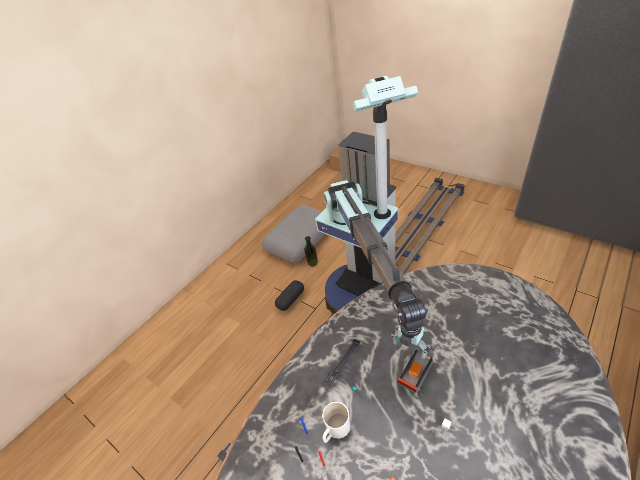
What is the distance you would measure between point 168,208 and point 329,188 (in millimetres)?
1339

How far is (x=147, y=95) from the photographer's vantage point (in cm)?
231.7

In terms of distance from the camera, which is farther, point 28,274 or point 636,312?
point 636,312

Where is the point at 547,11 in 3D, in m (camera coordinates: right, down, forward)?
(1.464, -1.470, 2.500)

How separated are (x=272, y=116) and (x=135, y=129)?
1.215m

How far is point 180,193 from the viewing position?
2.740 meters

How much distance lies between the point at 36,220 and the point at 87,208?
10.25 inches

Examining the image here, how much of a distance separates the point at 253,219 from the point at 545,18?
2.593 m

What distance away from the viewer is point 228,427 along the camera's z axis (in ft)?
7.278

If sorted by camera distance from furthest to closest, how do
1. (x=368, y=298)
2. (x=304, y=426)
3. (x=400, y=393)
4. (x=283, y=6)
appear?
(x=283, y=6) → (x=368, y=298) → (x=400, y=393) → (x=304, y=426)

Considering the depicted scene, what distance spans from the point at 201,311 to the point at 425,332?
1823mm

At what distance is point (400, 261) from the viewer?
296.2 cm

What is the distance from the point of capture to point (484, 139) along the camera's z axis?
328.3 centimetres

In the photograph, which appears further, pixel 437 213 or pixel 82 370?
pixel 437 213

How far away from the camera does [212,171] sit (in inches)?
114.58

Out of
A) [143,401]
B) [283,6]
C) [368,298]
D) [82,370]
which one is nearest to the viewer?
[368,298]

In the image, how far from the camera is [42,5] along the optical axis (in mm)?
1780

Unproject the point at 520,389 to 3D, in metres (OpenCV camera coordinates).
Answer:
(0.713, 0.532, 1.381)

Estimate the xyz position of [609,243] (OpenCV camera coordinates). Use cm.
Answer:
(208.9, 2.5, 280.4)

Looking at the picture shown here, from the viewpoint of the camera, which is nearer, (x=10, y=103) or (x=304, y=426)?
(x=304, y=426)

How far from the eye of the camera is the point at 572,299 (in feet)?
8.306

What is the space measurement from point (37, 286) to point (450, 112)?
3.214 meters

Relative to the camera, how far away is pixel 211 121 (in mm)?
2755
